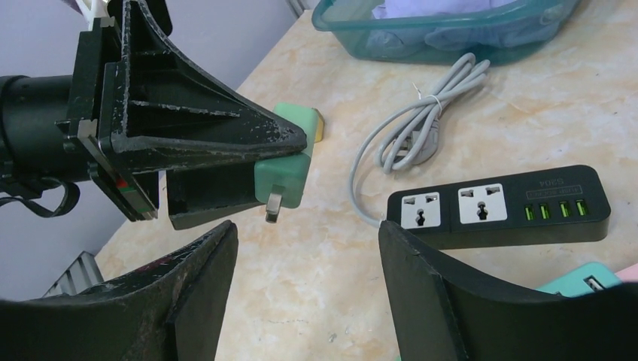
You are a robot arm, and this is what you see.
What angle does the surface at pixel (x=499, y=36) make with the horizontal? about 80 deg
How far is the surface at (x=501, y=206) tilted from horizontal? about 1 deg
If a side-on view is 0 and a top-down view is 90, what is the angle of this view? about 42 deg
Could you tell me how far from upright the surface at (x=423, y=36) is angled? about 7 deg
